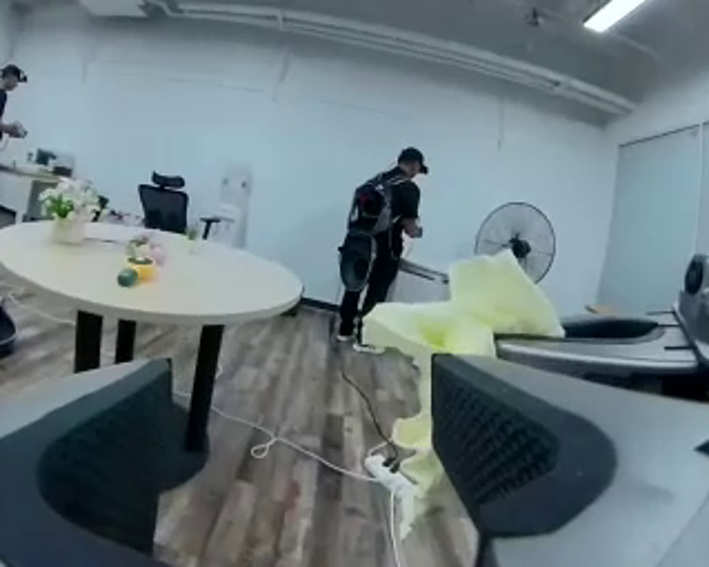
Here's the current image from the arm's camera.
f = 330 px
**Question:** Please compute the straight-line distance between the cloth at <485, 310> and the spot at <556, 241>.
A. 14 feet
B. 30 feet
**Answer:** A

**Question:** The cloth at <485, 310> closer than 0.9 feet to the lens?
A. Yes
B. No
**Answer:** A

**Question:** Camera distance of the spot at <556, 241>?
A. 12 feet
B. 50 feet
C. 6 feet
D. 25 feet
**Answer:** A

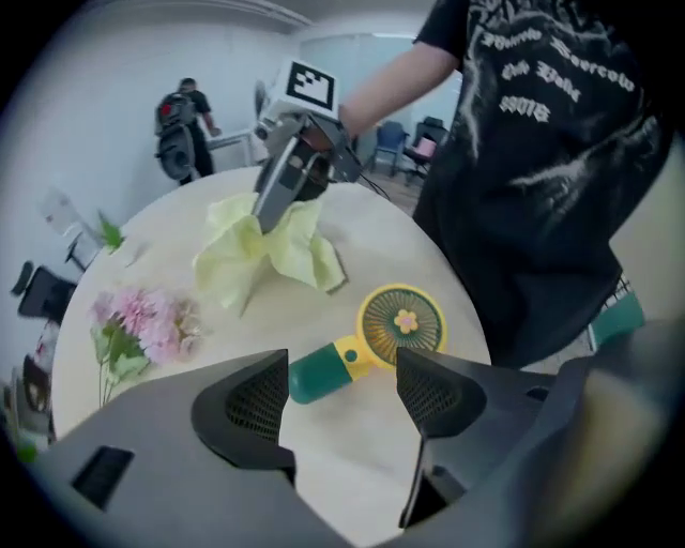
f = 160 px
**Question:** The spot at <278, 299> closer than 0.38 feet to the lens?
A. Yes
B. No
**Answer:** B

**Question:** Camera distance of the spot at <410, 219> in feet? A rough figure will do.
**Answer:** 1 foot

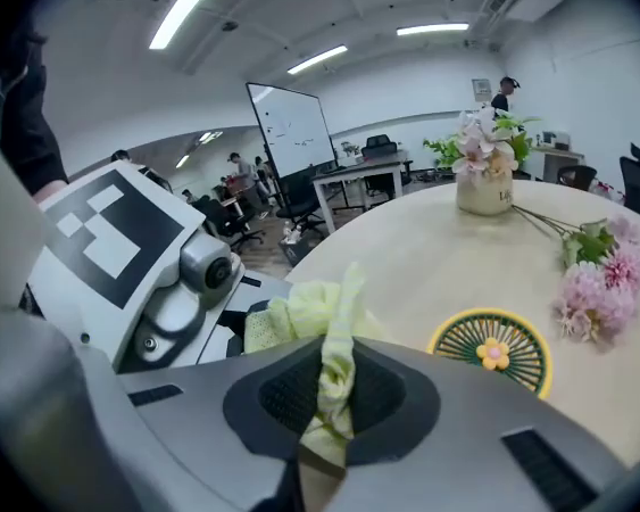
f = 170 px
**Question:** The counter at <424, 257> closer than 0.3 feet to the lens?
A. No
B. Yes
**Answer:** A

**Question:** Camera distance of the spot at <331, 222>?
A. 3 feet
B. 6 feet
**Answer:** B

